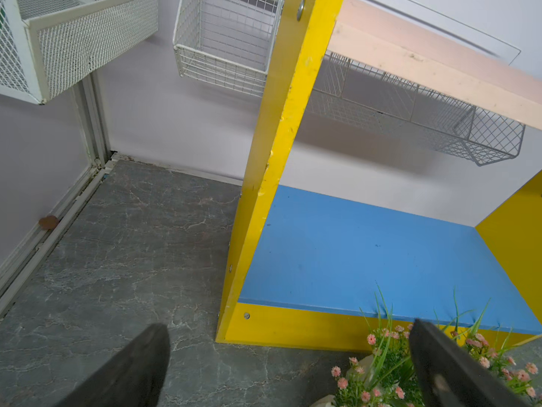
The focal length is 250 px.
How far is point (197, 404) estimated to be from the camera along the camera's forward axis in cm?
34.1

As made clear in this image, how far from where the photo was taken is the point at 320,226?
0.407 meters

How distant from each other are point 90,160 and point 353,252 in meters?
0.584

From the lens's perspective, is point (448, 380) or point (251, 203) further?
point (251, 203)

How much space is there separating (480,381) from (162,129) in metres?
0.629

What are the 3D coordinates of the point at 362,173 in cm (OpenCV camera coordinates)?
(24.6, -7.5, 66.0)

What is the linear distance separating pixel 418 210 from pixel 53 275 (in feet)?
2.818

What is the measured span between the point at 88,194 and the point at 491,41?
798 millimetres

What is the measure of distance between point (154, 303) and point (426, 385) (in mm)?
408

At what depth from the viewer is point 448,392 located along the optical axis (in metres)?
0.075

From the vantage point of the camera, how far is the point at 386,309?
13.00 inches

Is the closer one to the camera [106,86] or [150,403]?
[150,403]

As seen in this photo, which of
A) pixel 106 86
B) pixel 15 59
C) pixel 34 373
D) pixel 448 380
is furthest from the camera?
pixel 106 86

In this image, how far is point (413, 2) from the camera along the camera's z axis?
388 millimetres

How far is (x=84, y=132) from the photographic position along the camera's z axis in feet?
1.762

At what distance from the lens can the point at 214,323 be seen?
40.9 cm

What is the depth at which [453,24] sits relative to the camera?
15.91 inches

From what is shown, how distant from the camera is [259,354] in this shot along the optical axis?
0.395m

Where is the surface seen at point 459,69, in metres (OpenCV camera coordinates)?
(0.103, -0.069, 0.129)

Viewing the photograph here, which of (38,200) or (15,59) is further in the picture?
(38,200)

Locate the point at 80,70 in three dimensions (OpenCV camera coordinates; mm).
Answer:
(-184, -122, 250)

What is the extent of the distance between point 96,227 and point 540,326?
29.90 inches

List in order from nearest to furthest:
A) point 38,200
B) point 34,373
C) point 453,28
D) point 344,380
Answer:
point 344,380 < point 34,373 < point 453,28 < point 38,200
